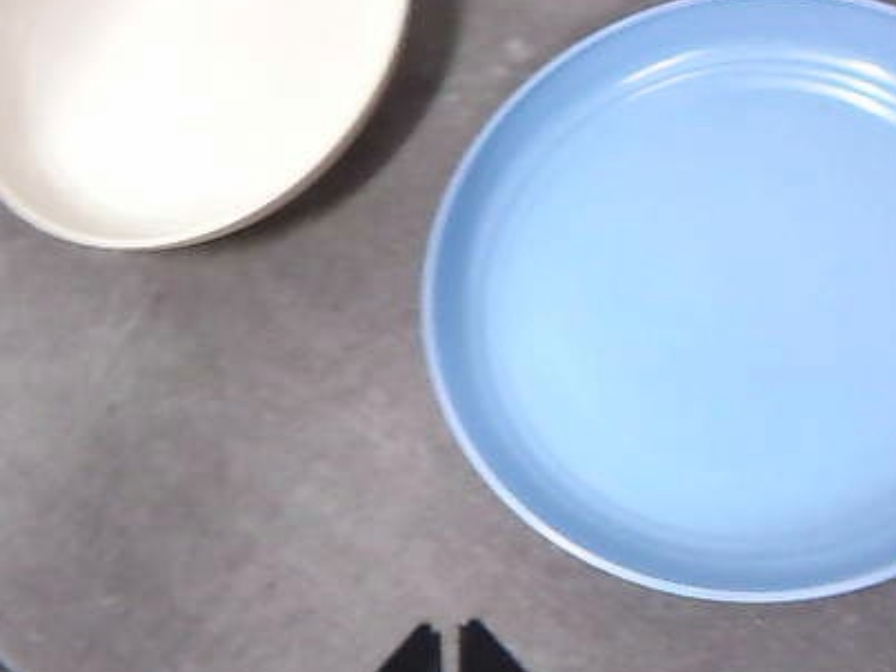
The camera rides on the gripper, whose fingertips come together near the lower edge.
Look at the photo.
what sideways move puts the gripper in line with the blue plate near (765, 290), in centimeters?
Best guess: 10.4 cm to the right.
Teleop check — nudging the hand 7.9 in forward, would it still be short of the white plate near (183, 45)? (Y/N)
Y
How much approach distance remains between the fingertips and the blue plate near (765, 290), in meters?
Still 0.213 m.
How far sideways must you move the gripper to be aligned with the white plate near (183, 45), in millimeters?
110 mm to the left to line up with the white plate near (183, 45).
